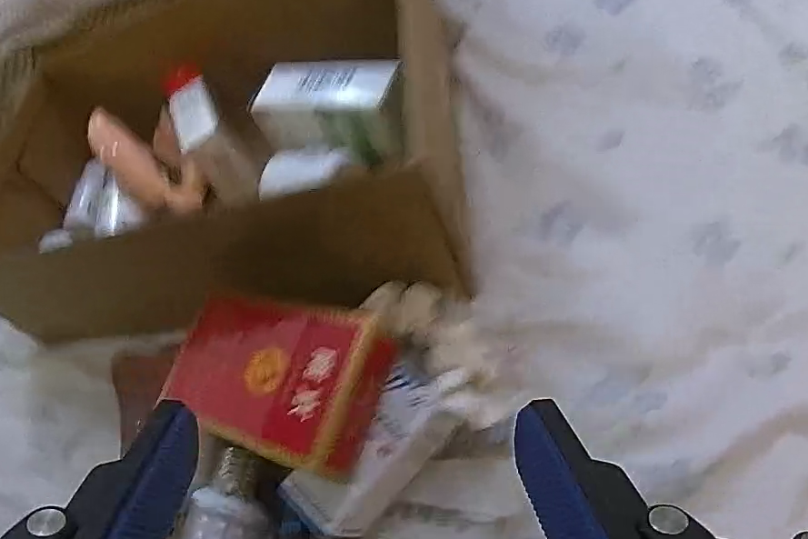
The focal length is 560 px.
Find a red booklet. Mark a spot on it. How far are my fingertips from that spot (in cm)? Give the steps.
Where the fingertips would meet: pixel (357, 414), depth ≈ 12.9 cm
Red booklet: pixel (295, 383), depth ≈ 18.5 cm
Forward = object depth − fingertip depth = 18.5 − 12.9 = 5.6 cm
Right of the fingertips ≈ -2.0 cm
Down from the fingertips ≈ 0.5 cm
Distance = √(forward² + right² + down²) = √(5.6² + (-2.0)² + 0.5²) = 6.0 cm
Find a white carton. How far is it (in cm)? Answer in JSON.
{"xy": [386, 464], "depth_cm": 18.1}
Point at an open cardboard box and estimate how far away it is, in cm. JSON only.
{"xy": [223, 274], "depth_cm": 23.1}
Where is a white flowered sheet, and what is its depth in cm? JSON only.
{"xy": [759, 201], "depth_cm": 21.0}
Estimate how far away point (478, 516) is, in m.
0.187
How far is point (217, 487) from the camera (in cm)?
21.7
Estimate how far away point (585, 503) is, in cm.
7.8
